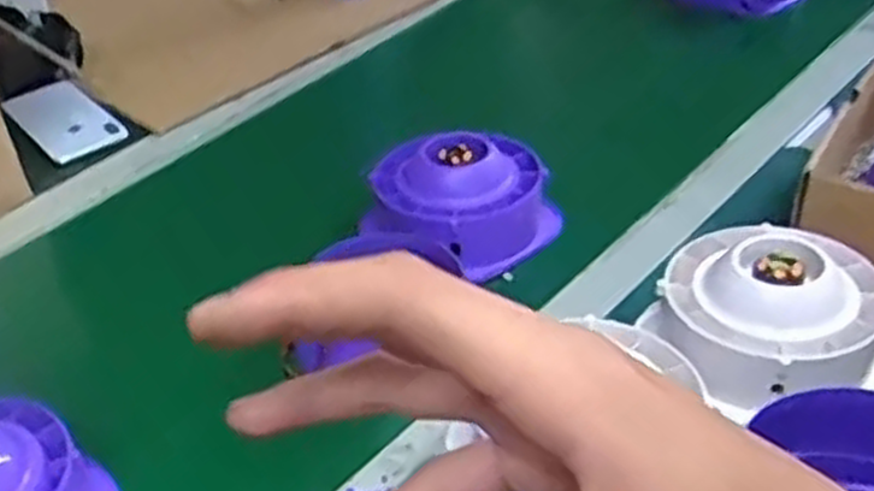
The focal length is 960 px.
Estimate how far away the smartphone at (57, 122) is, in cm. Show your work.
Opposite edges: (1, 105), (128, 136)
Real size across the view ≈ 12.8 cm
Size in pixels = sqrt((128 - 1)^2 + (136 - 105)^2) = 131 px
Distance from the camera = focal length * real size / size in pixels = 960 * 12.8 / 131 = 93.8 cm
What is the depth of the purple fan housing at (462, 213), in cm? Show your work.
Opposite edges: (360, 222), (564, 221)
Real size across the view ≈ 15.7 cm
Size in pixels = sqrt((564 - 360)^2 + (222 - 221)^2) = 204 px
Distance from the camera = focal length * real size / size in pixels = 960 * 15.7 / 204 = 73.9 cm
